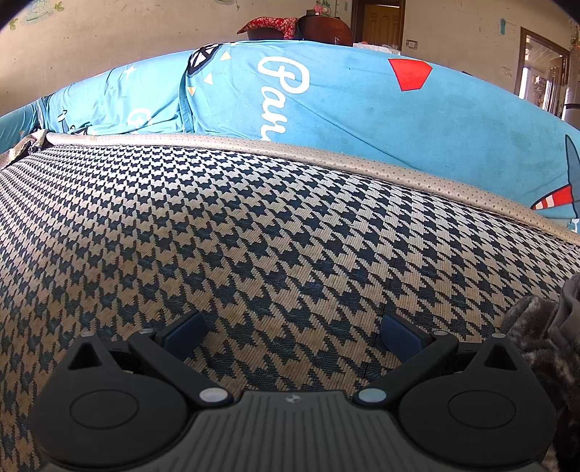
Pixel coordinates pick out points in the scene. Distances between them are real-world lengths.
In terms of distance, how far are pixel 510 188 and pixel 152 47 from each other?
1630mm

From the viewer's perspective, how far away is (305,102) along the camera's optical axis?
321 millimetres

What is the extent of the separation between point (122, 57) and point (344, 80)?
137.8 cm

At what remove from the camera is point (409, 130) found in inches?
10.94

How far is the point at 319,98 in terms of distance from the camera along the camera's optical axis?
0.31 meters

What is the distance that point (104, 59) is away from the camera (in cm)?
84.9

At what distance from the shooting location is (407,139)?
0.926 feet

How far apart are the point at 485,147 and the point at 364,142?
15.4 cm

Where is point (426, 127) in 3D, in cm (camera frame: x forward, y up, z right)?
(26.8, 14.7, 16.0)

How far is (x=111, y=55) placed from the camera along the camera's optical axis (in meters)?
0.86

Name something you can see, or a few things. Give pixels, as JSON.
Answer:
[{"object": "houndstooth mat", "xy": [253, 225]}]

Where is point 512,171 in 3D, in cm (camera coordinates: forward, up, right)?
(23.3, 9.7, 26.5)

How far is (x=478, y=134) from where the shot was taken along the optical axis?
0.24 meters

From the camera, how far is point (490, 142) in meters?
0.24
